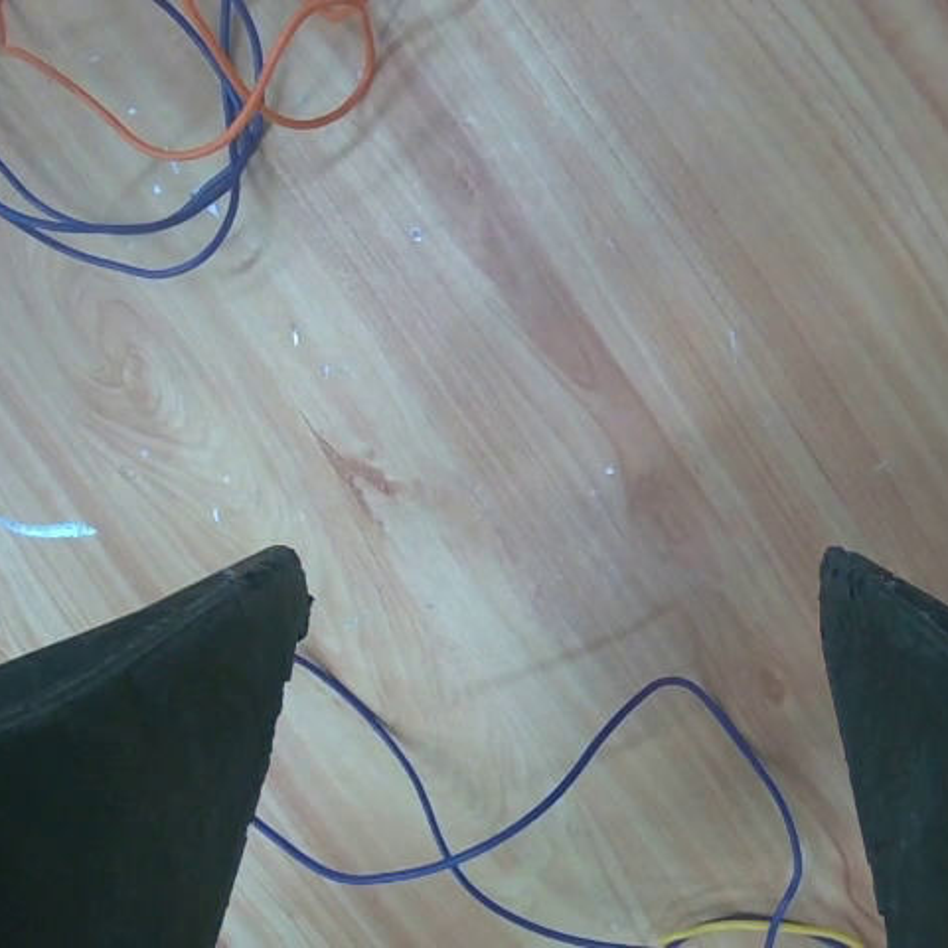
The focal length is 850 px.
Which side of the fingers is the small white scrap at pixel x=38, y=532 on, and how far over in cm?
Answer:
Roughly 15 cm left for the small white scrap at pixel x=38, y=532.
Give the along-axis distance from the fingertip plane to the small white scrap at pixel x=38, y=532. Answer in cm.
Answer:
It's 6 cm.
